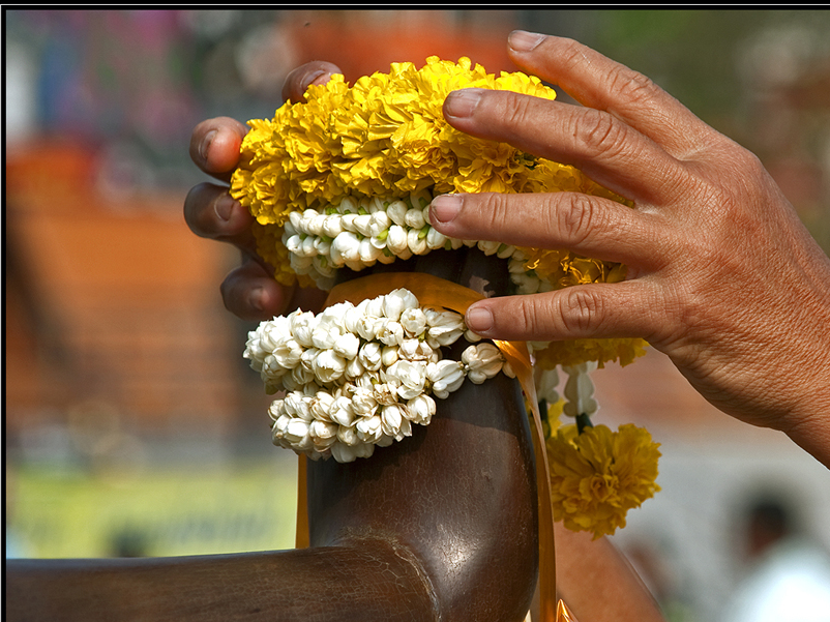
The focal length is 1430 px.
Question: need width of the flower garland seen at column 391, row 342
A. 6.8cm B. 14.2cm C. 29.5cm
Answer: B.

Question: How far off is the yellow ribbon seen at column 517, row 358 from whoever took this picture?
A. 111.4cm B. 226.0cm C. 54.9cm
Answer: C.

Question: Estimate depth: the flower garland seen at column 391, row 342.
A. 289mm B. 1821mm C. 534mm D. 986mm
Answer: C.

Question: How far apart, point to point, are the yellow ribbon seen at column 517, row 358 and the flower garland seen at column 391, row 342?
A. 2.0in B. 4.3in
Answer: A.

